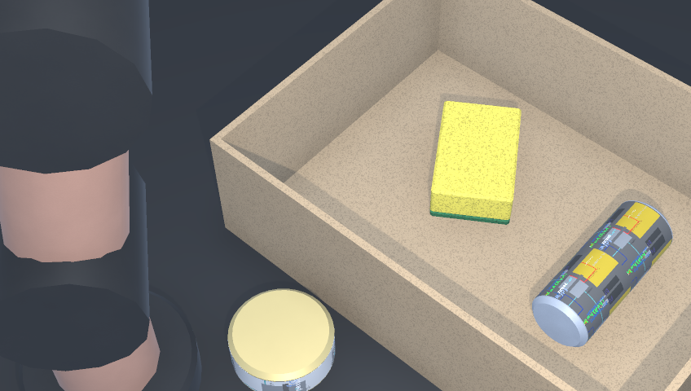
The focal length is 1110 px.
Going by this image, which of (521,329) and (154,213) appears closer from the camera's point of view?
(521,329)

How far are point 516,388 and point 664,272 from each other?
22.5cm

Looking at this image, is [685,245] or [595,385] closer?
[595,385]

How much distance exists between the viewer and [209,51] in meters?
1.12

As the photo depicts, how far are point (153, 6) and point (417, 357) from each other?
0.51m

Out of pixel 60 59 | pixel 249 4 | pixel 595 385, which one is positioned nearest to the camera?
pixel 60 59

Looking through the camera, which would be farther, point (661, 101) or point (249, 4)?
point (249, 4)

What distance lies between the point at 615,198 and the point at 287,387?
0.35 m

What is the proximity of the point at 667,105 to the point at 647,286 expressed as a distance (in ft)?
0.51

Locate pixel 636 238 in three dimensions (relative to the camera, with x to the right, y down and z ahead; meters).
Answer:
(0.237, 0.035, 0.903)

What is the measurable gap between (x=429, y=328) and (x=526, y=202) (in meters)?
0.21

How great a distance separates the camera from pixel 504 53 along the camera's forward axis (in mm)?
1043

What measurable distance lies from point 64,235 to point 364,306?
0.29m

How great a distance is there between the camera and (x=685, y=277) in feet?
3.08

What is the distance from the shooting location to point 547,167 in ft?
3.33

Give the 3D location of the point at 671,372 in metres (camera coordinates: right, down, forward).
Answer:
(0.261, 0.142, 0.885)

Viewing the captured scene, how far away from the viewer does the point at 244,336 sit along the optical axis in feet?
2.87

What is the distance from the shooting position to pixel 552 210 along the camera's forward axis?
3.235ft

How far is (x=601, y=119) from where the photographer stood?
3.303ft

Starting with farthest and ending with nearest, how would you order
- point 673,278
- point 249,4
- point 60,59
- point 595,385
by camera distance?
point 249,4 → point 673,278 → point 595,385 → point 60,59

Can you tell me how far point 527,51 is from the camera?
1.02m

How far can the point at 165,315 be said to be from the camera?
889 millimetres

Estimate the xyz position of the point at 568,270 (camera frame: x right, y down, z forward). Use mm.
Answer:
(179, 61, 890)
